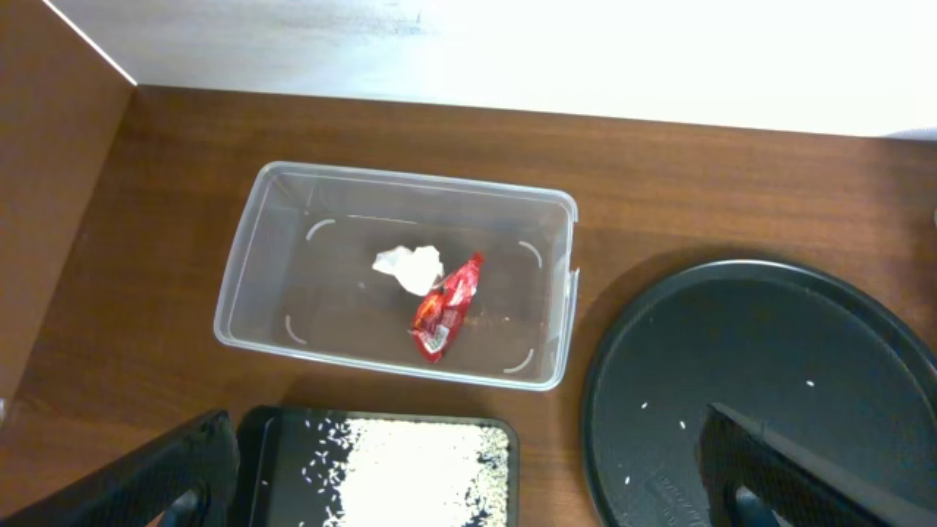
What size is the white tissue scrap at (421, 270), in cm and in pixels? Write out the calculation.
Actual size ≈ 5.9 cm
Endpoints: (392, 250), (438, 281)
Apparent size = sqrt((438 - 392)^2 + (281 - 250)^2) = 55 px
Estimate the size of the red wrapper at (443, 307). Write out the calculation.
Actual size ≈ 9.7 cm
Endpoints: (423, 354), (461, 266)
Apparent size = sqrt((461 - 423)^2 + (354 - 266)^2) = 96 px
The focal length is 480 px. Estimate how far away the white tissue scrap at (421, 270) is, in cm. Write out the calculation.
Depth = focal length * actual size / apparent size = 480 * 5.9 / 55 = 51.5 cm
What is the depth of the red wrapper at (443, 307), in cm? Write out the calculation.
Depth = focal length * actual size / apparent size = 480 * 9.7 / 96 = 48.5 cm
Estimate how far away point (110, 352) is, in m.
0.525
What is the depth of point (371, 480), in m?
0.469
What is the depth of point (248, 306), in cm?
46.9
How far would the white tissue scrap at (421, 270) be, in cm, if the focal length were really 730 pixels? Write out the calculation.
Depth = focal length * actual size / apparent size = 730 * 5.9 / 55 = 78.3 cm
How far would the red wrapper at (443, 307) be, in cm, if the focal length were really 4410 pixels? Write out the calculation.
Depth = focal length * actual size / apparent size = 4410 * 9.7 / 96 = 445.6 cm
